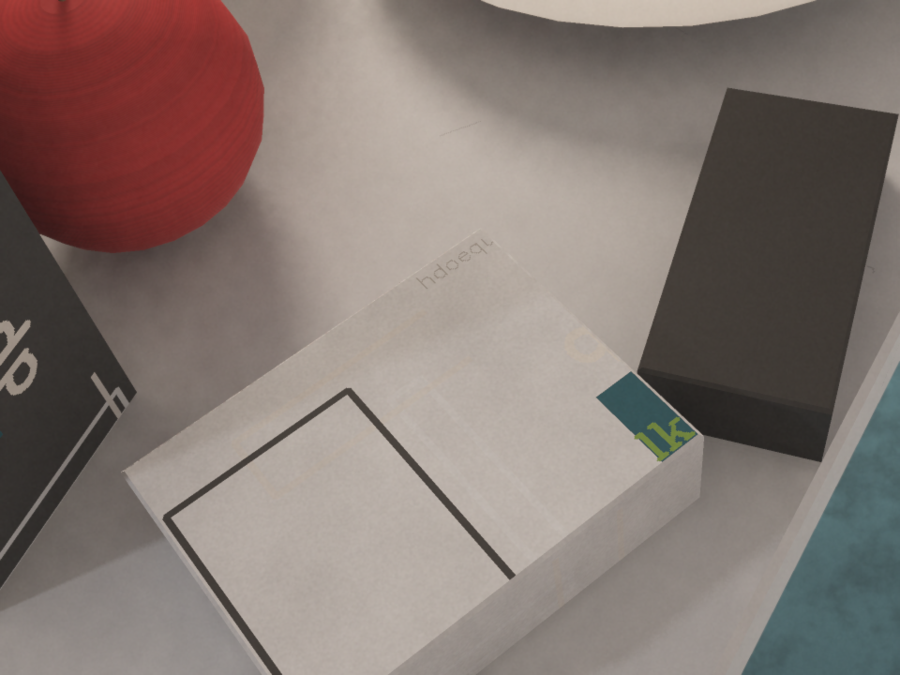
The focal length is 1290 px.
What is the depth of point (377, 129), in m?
0.337
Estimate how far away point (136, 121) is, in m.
0.276
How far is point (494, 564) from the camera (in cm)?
23.5
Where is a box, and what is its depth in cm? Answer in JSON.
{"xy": [421, 477], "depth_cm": 24.7}
